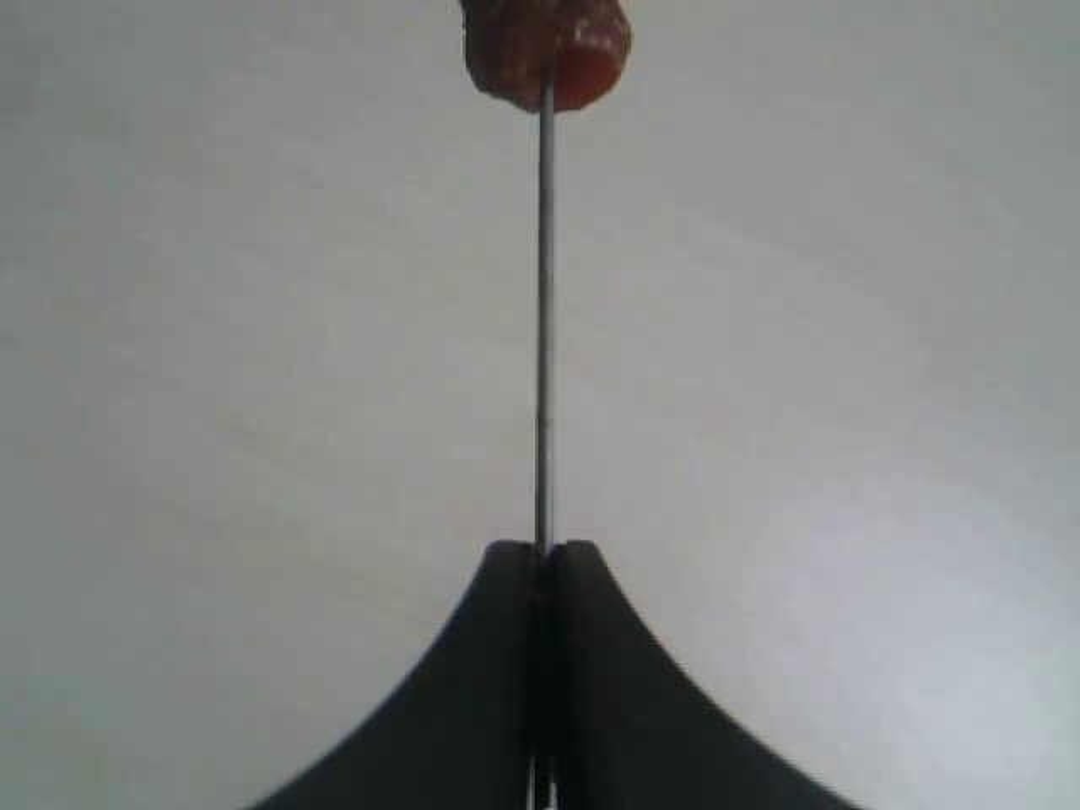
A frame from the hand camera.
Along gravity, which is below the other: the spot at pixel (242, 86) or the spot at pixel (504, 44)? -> The spot at pixel (242, 86)
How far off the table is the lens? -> 29.0 cm
